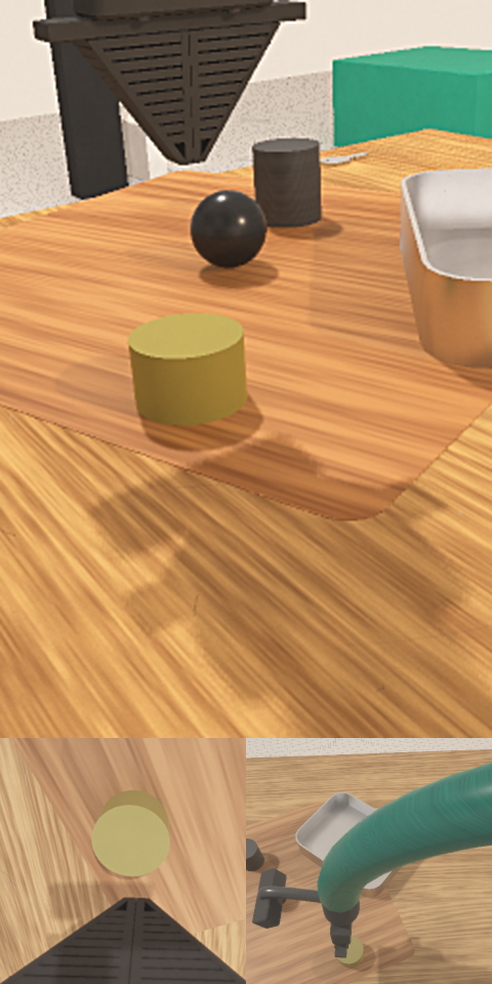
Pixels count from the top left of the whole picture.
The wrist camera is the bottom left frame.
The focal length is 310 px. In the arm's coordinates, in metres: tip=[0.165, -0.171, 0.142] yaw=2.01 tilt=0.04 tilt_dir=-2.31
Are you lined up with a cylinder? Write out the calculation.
Cylinder: pixel (131, 833)
Going straight down, the gripper lands at: (144, 839)
Error right in the picture ≈ -0.006 m
Error up in the picture ≈ 0.003 m
Picture right, in the arm's axes = (cos(yaw), sin(yaw)) = (cos(2.01), sin(2.01)) = (-0.425, 0.905)
Picture up, in the arm's axes = (-sin(yaw), cos(yaw)) = (-0.905, -0.425)
Move = error right × picture right + error up × picture up = -0.006 × (-0.425, 0.905) + 0.003 × (-0.905, -0.425) = (0.000, -0.007) m
Goal = tip + move = (0.165, -0.171) + (0.000, -0.007) = (0.165, -0.178) m
Distance to move = √(0.000² + (-0.007)²) = 0.007 m
Lined up (within 0.02 m)? 0.007 < 0.02, so yes
